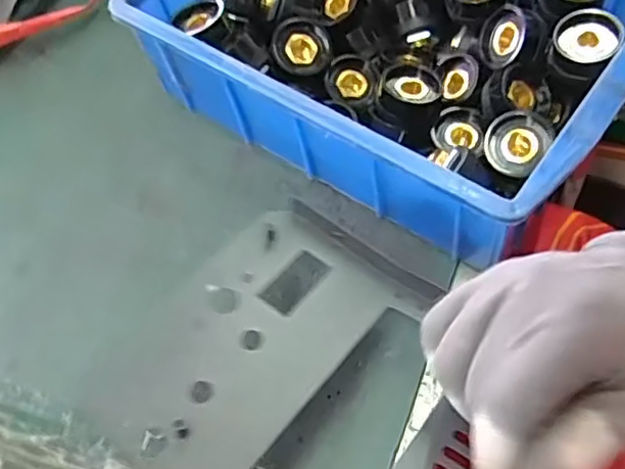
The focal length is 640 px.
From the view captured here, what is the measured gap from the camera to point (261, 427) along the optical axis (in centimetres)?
29.1

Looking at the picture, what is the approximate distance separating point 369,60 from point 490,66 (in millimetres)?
80

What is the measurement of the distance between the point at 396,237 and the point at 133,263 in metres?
0.165

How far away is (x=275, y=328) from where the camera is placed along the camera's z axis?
31.6 centimetres

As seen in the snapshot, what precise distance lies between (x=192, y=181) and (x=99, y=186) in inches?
2.49

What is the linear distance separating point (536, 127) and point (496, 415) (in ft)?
0.654

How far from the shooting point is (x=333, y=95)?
1.348ft

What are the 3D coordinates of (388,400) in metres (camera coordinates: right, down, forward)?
(0.042, 0.089, 0.340)

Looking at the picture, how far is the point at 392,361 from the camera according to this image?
1.139ft

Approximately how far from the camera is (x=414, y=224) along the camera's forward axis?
0.377m

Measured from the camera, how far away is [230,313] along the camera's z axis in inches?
12.47

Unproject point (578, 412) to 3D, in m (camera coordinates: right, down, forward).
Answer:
(0.089, 0.059, 0.205)

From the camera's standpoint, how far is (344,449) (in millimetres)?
330

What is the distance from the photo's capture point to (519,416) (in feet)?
0.640

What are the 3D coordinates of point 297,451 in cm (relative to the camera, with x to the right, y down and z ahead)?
(-0.6, 11.3, 33.3)

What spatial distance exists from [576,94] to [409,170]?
141 mm

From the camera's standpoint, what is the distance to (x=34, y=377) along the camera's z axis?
37.7 cm

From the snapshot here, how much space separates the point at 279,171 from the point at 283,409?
0.577ft
